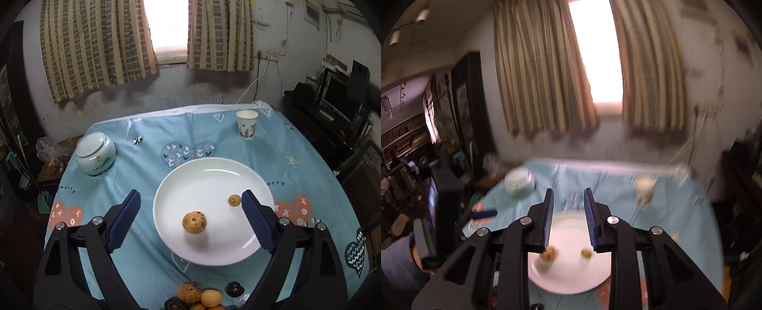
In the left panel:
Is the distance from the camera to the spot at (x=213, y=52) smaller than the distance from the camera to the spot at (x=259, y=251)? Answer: No.
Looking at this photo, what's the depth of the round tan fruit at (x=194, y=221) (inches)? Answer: 9.6 inches.
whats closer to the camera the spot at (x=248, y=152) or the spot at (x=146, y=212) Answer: The spot at (x=146, y=212).
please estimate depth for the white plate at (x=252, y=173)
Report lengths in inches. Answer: 12.9 inches.
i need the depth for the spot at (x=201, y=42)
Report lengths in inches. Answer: 27.7 inches.
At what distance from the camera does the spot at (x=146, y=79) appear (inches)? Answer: 35.4 inches.
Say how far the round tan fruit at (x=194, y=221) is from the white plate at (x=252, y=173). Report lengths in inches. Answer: 7.1 inches.
